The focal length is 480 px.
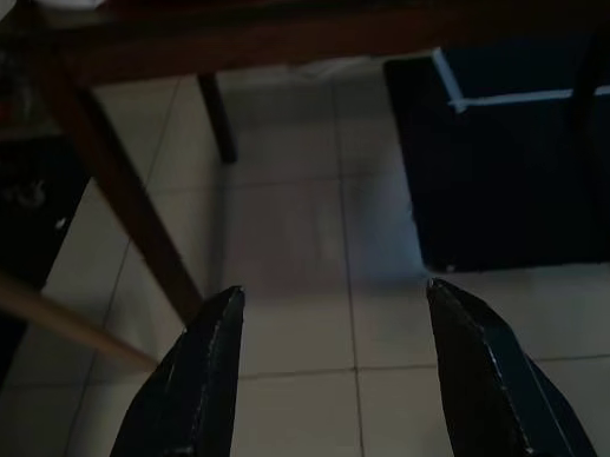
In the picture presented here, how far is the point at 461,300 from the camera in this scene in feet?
0.308

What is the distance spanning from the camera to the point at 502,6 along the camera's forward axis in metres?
0.434

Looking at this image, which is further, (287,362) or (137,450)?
(287,362)

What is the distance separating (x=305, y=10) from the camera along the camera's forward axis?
436 millimetres

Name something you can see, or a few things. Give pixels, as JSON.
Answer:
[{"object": "dark blue box", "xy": [543, 147]}]

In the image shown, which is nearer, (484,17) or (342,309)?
(484,17)

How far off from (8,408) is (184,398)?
3.480ft

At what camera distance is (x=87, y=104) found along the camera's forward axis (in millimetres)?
537

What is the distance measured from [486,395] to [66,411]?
1006mm

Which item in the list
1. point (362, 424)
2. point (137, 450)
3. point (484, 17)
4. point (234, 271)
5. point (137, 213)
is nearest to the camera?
point (137, 450)

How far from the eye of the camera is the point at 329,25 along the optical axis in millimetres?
446

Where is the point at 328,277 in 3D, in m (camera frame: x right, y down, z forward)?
(0.050, 0.105, 1.032)

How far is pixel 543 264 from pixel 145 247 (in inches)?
30.78

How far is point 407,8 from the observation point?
435 mm

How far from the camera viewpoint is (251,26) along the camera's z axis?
17.68 inches

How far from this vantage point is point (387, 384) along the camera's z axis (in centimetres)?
86.7

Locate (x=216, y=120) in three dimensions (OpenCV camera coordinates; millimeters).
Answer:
(-227, -276, 1230)

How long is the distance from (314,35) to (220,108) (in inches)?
31.60
